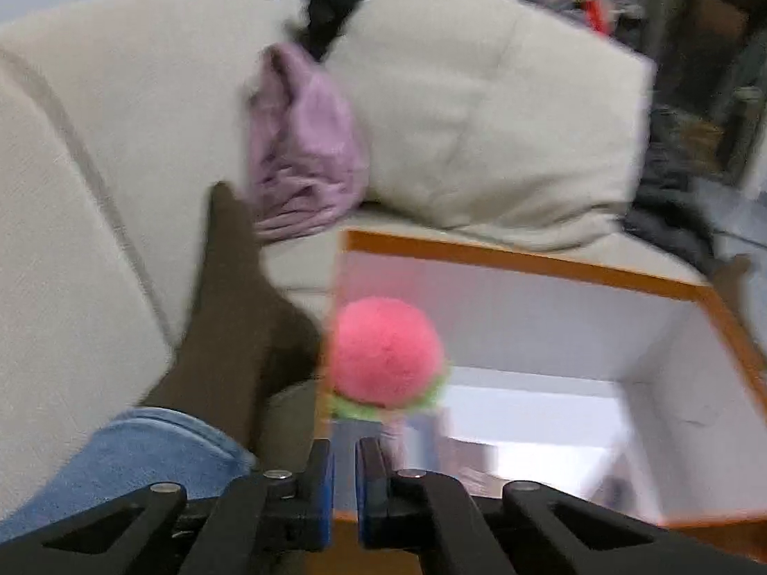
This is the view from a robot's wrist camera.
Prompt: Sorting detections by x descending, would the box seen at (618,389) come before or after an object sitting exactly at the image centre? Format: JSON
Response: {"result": "before"}

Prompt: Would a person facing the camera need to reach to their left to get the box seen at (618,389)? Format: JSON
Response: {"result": "yes"}

